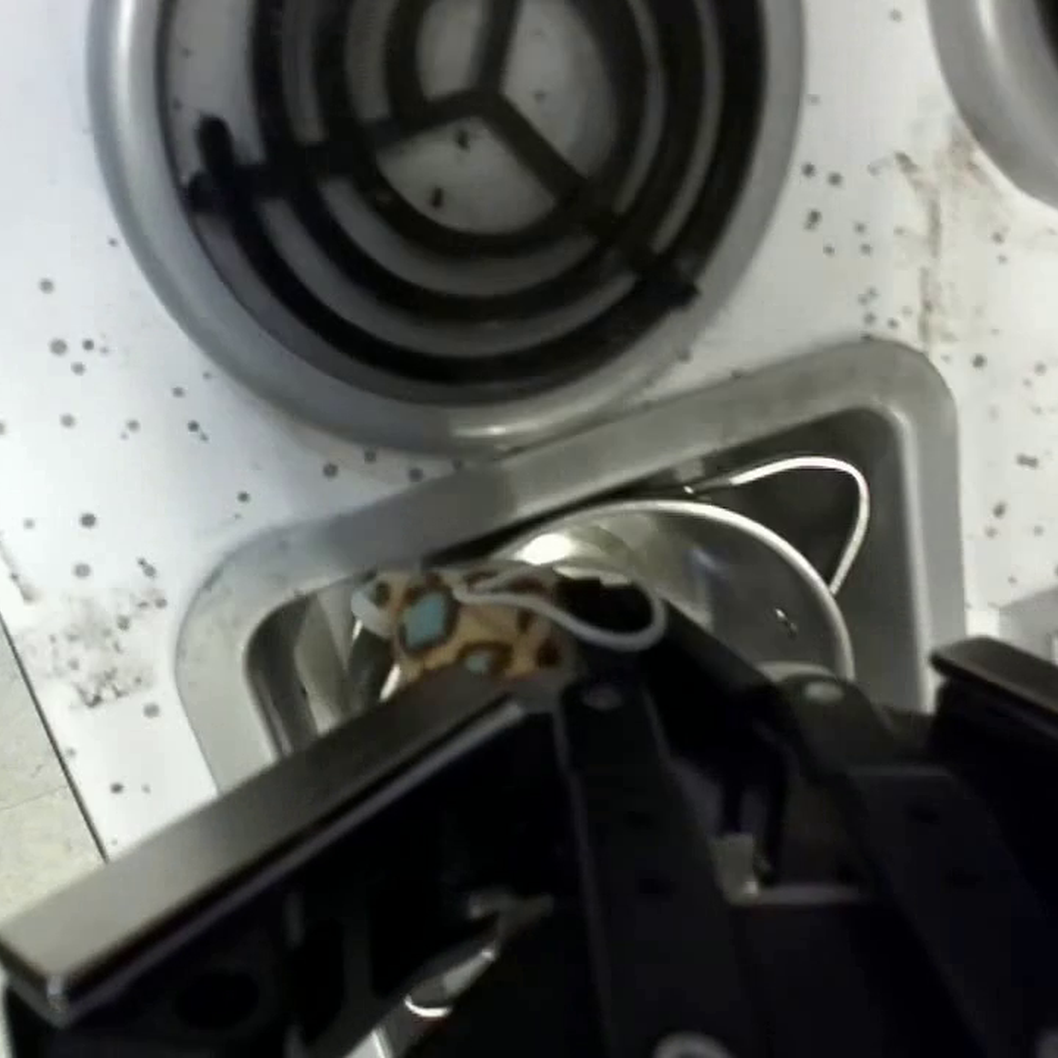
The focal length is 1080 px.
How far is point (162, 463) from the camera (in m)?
0.204
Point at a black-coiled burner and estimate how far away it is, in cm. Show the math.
Position in the image: (645, 207)
Edges: (188, 199), (738, 199)
Size in the image = 738 − 188 = 550 px
Actual size ≈ 10.1 cm
Distance = focal length × actual size ÷ size in the image = 1080 × 10.1 ÷ 550 = 19.8 cm
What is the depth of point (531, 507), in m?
0.222
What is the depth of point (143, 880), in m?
0.091
